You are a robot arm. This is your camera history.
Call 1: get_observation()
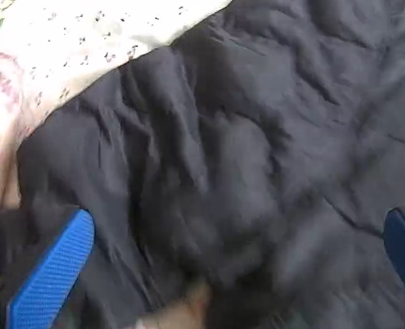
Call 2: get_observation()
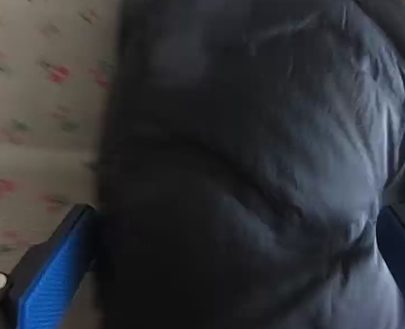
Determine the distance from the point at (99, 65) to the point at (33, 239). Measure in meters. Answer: 0.11 m
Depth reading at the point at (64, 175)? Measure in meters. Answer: 0.16 m
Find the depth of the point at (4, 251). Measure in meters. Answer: 0.13 m
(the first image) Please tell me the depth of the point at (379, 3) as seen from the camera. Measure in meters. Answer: 0.23 m
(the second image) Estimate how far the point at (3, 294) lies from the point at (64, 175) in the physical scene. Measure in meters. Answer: 0.10 m
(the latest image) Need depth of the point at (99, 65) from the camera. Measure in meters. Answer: 0.19 m
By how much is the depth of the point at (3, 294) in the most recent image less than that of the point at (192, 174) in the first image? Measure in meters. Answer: 0.14 m
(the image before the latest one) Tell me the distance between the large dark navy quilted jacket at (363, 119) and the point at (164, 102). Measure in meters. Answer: 0.14 m
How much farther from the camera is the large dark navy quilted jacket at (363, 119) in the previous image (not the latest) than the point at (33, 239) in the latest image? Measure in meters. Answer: 0.07 m
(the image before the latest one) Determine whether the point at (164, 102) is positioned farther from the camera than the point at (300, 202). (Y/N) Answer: Y
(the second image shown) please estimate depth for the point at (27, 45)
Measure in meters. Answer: 0.17 m
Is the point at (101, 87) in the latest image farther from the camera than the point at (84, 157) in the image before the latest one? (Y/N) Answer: N
